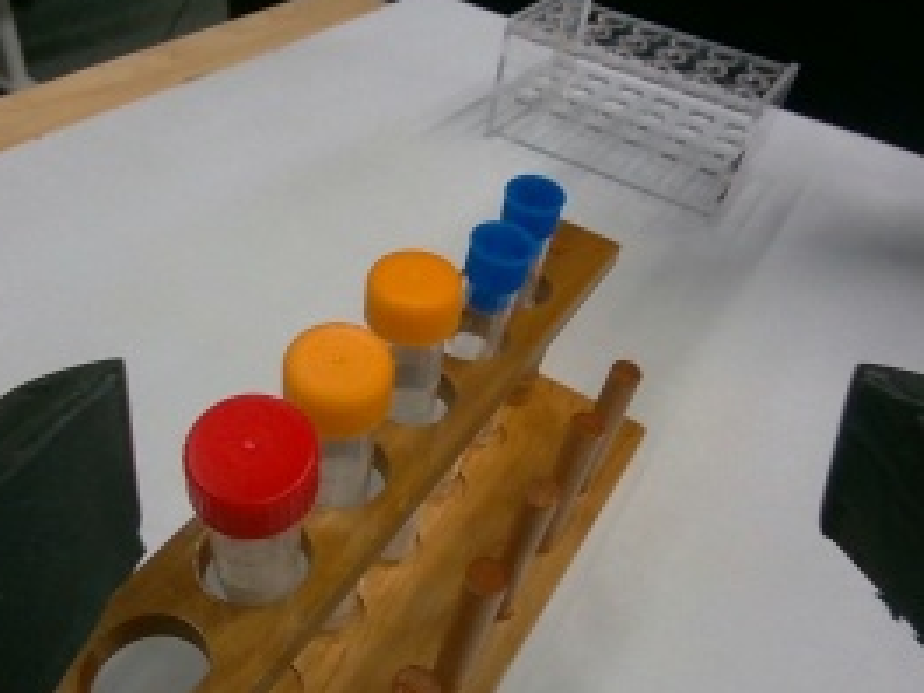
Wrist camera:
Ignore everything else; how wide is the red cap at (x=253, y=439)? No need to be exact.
approximately 2 centimetres
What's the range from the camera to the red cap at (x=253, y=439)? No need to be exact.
approximately 12 centimetres
